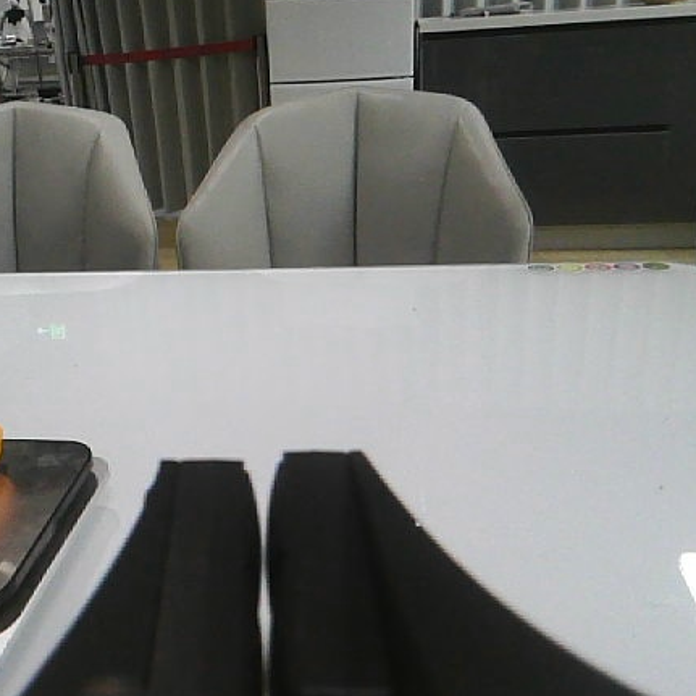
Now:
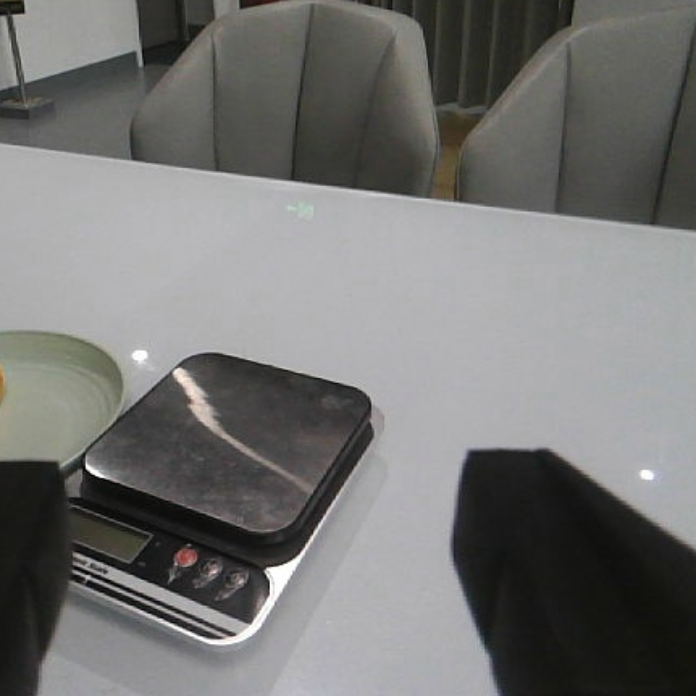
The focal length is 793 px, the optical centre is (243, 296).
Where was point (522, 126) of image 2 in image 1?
[228, 201]
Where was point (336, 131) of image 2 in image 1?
[57, 226]
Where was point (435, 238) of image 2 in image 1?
[157, 303]
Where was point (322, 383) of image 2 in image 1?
[37, 444]
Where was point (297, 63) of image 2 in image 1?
[8, 165]
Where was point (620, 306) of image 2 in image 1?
[327, 333]
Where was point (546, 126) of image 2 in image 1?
[250, 199]
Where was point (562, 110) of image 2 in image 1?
[261, 183]
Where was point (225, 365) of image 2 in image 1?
out of view
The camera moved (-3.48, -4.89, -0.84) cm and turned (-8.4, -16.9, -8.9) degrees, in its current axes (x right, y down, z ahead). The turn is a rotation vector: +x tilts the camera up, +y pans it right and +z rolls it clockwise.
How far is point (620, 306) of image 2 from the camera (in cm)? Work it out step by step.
Same point in image 1: (327, 333)
Lens distortion: small
Without the rotation = (327, 333) rotated by (8.4, 16.9, 8.9) degrees = (581, 247)
Shift in y = 247 − 306 = -59 px
Pixels from centre = 247 − 296 = -49 px
Depth = (focal length × move down − pixels from centre × move ahead) ÷ shift = (793 × (-4.89) − (-49) × (-0.84)) ÷ (-59) = (-3877.77 − 41.16) ÷ (-59) = -3918.93 ÷ (-59) = 66.4 cm
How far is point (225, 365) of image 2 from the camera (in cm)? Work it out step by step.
Same point in image 1: out of view, so can't triangulate
Estimated depth ≈ 53.2 cm
